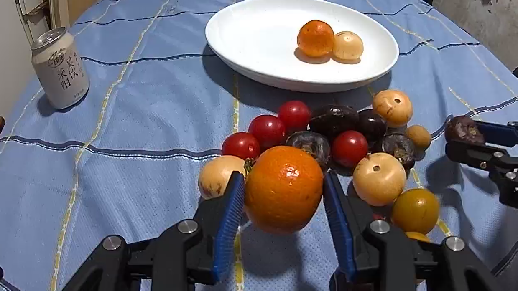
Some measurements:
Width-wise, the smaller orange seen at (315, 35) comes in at 4.6 cm.
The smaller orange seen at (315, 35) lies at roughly 29.7 cm from the camera.
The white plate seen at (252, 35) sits 35.6 cm from the camera.
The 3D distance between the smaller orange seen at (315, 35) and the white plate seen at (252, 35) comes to 10.3 cm.
